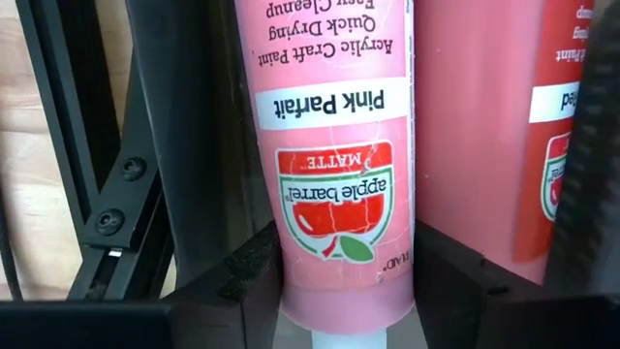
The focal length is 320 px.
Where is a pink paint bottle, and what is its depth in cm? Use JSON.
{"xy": [327, 47], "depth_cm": 6.4}
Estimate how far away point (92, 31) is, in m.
0.14
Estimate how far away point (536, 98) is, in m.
0.08
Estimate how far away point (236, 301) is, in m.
0.06
